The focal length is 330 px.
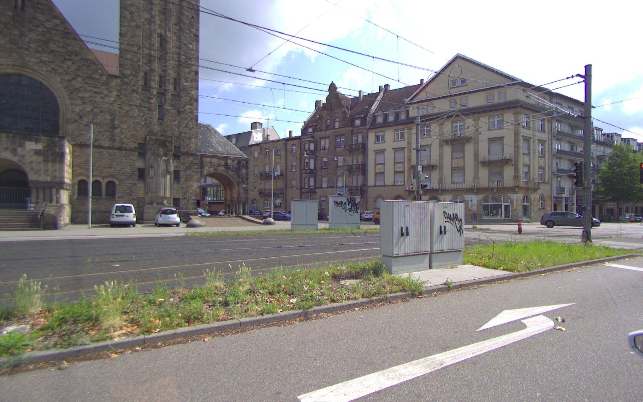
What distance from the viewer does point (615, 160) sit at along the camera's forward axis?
5928 cm

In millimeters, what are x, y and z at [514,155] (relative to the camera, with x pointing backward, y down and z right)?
(-45207, -6250, 26106)

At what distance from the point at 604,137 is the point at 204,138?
84044mm

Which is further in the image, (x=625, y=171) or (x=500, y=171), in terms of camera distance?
(x=625, y=171)

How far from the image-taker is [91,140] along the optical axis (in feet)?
96.7

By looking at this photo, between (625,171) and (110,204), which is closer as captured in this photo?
(110,204)

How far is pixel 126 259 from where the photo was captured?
7838 mm

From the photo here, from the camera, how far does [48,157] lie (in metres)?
25.2

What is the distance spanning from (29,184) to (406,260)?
2971cm

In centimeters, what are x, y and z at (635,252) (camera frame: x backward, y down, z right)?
(-1023, 146, 968)

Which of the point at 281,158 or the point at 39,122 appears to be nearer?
the point at 39,122

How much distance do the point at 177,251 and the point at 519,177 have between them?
48.0 metres

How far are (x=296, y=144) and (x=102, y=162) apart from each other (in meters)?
40.7

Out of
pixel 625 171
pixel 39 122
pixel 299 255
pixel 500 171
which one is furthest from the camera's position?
pixel 625 171

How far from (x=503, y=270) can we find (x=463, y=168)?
45.8m

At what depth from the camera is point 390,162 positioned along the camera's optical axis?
55.6 meters

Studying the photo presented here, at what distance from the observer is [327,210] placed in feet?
68.0

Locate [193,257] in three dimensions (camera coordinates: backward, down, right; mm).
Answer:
(-8303, 1311, -3279)

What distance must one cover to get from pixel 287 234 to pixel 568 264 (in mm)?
10849

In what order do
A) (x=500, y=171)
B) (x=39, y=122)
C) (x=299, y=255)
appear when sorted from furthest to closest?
1. (x=500, y=171)
2. (x=39, y=122)
3. (x=299, y=255)

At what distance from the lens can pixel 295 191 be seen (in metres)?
67.2

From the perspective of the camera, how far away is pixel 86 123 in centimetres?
2924

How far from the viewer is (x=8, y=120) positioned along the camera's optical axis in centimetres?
2723
